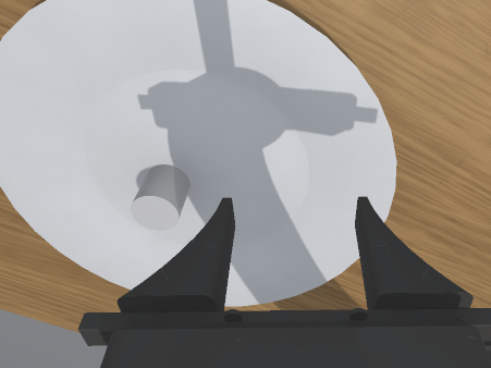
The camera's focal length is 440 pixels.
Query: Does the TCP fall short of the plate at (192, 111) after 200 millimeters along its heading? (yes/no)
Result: No.
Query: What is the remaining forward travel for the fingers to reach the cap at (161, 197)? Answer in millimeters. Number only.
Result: 72
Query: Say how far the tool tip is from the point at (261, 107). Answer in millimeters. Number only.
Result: 103
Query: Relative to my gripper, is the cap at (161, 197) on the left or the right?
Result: left
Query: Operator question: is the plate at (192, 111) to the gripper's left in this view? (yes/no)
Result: Yes.
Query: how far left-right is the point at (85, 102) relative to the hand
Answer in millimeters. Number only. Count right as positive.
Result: -119
